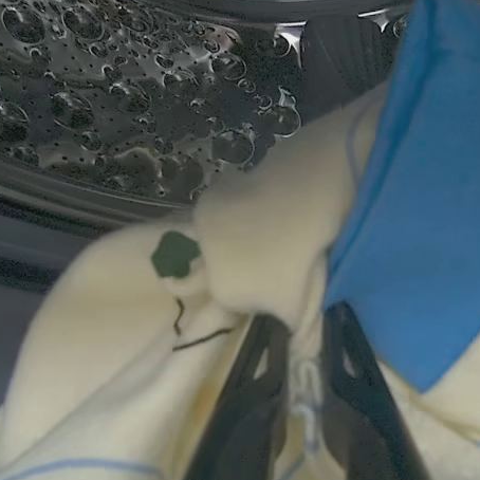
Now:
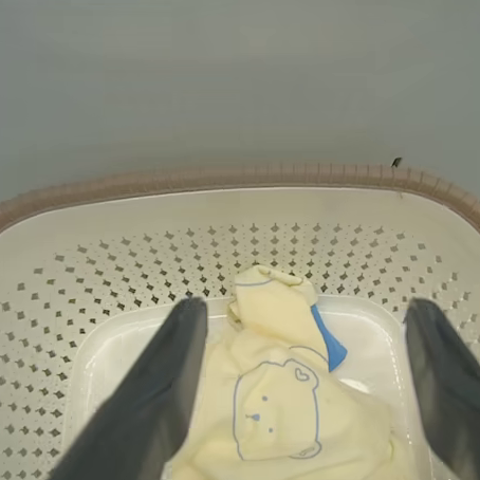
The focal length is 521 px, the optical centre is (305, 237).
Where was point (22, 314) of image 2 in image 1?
out of view
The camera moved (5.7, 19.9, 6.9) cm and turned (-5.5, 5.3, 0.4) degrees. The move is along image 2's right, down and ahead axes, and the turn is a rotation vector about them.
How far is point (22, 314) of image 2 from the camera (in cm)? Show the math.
Same point in image 1: out of view, so can't triangulate
Depth ~ 29.2 cm
